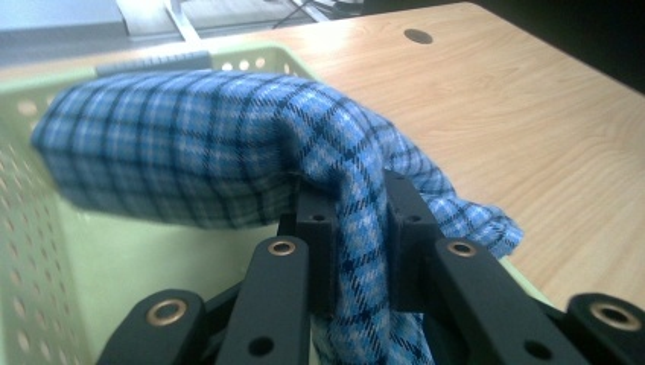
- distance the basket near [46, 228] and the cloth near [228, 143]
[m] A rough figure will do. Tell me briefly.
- About 0.19 m.
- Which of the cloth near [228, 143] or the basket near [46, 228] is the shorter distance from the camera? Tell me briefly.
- Closer: the cloth
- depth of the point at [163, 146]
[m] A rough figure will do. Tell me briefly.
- Around 0.10 m.
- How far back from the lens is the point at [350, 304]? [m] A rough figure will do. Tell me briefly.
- About 0.08 m from the camera.
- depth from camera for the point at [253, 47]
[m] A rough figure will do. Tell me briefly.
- 0.28 m or so.
